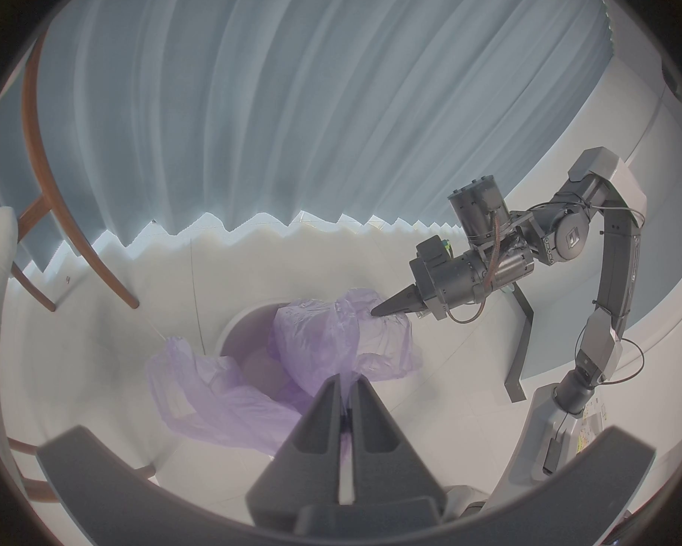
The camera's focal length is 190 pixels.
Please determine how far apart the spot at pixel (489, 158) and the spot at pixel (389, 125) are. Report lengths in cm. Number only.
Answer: 76.3
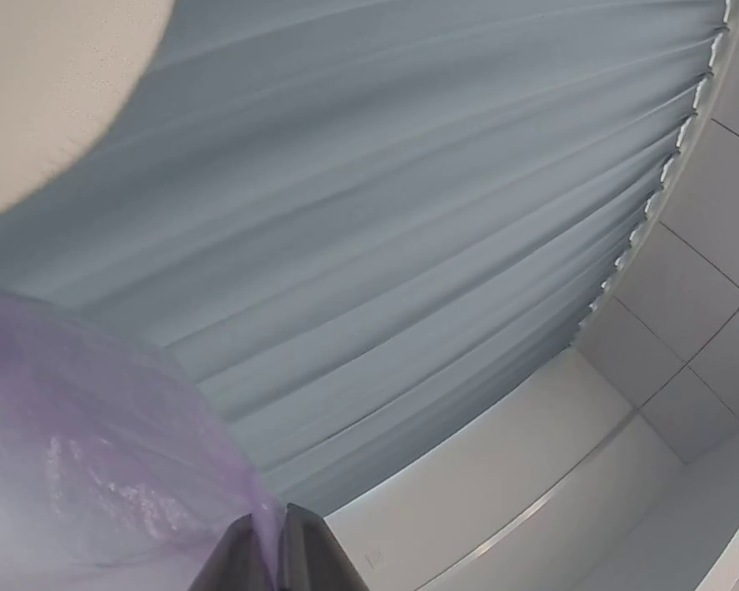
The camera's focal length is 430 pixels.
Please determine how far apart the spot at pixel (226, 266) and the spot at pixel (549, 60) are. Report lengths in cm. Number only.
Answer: 72.6
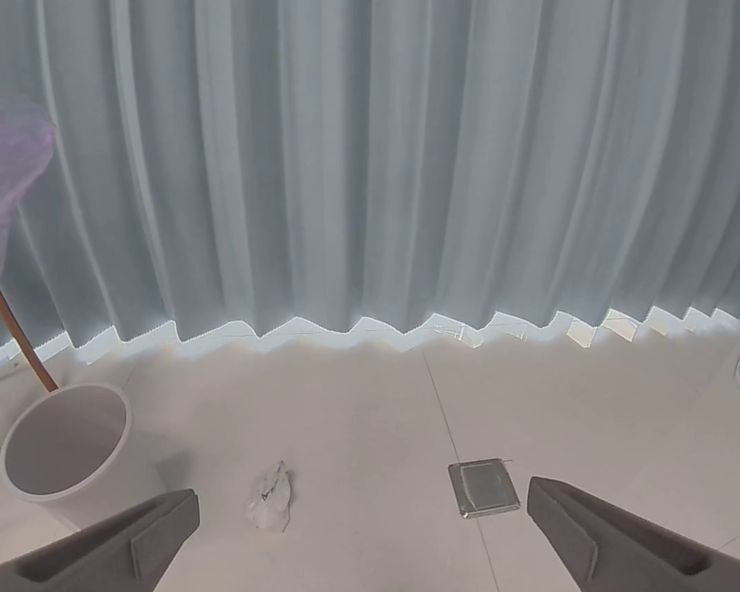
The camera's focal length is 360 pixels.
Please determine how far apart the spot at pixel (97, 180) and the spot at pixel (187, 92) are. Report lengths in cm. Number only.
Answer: 29.7
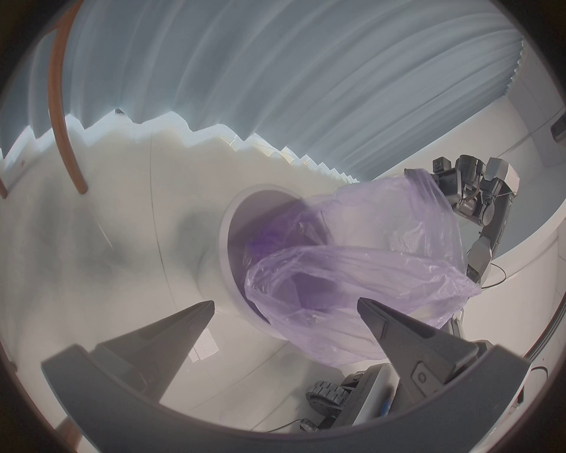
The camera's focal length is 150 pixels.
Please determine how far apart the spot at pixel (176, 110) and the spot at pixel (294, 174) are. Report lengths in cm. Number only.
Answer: 61.8
